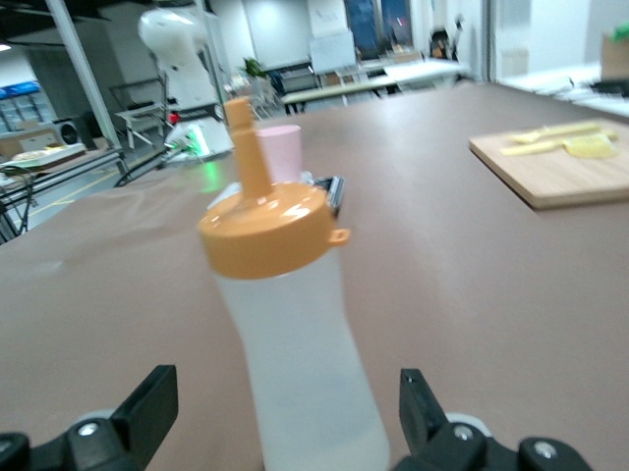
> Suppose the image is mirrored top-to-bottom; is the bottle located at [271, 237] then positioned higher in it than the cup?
yes
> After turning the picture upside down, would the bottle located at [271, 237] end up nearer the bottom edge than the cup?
no
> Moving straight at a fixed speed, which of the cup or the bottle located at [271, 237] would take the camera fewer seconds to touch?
the bottle
